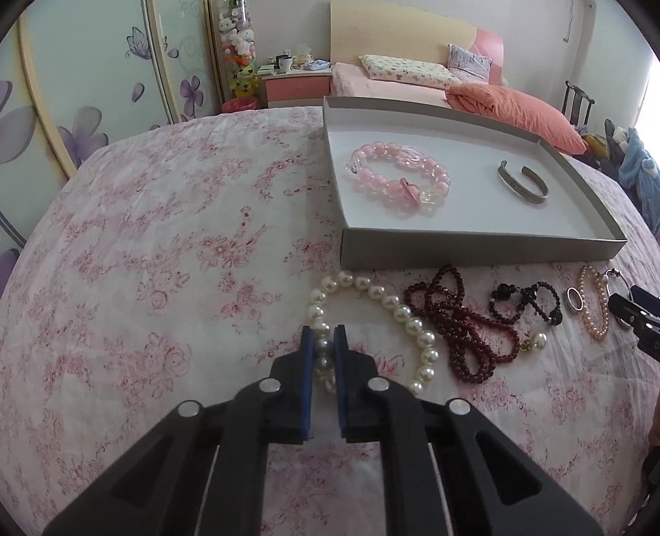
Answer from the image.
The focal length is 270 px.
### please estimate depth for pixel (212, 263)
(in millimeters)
Approximately 154 mm

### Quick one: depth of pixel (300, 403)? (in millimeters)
Approximately 69 mm

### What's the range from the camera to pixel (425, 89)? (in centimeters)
Approximately 127.9 cm

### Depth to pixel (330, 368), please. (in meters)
Approximately 0.115 m

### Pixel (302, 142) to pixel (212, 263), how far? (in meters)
Approximately 0.158 m

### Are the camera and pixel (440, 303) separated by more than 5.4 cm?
Yes

